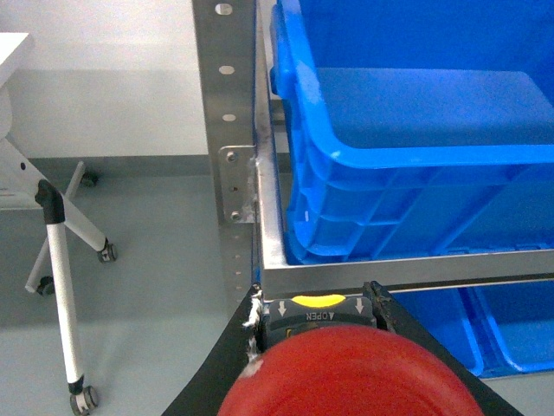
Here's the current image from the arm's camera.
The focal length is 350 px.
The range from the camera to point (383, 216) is 27 cm.
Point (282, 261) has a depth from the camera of 33 cm.
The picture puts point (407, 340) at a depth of 7 cm.
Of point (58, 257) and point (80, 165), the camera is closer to point (58, 257).
